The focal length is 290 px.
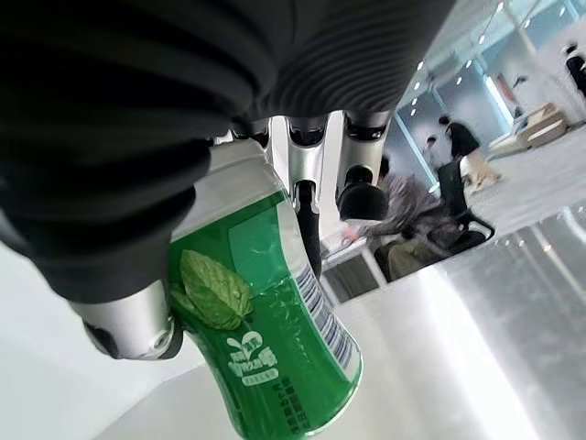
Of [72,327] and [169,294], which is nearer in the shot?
[169,294]

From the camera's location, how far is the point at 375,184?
13.6 centimetres

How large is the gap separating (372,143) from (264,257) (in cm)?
7.0

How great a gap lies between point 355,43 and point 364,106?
3.0 centimetres

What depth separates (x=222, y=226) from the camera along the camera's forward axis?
0.278ft

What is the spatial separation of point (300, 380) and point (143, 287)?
0.062 meters

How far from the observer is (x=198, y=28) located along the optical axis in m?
0.046

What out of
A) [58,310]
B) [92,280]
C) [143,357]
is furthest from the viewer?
[58,310]

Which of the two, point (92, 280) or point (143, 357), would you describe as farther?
point (143, 357)

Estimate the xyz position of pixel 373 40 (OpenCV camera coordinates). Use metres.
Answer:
(0.022, -0.045, 0.066)

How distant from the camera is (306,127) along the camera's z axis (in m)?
0.117

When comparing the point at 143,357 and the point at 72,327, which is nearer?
the point at 143,357

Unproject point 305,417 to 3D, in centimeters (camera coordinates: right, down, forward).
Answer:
(1.0, 6.2, 9.8)

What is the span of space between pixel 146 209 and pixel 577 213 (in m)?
0.537

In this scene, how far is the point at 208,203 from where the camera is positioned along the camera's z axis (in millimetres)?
83

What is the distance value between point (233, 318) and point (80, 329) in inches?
33.78

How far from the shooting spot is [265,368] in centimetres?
9.7

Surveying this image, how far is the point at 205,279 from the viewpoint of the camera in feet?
0.283

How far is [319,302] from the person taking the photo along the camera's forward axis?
103 millimetres

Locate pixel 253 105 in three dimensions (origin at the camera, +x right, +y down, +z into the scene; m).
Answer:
(-0.007, -0.036, 0.080)

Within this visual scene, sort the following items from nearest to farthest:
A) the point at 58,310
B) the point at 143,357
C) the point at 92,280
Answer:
the point at 92,280 < the point at 143,357 < the point at 58,310

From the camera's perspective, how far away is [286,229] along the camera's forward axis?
0.090 metres

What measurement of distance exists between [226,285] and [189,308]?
0.043 feet
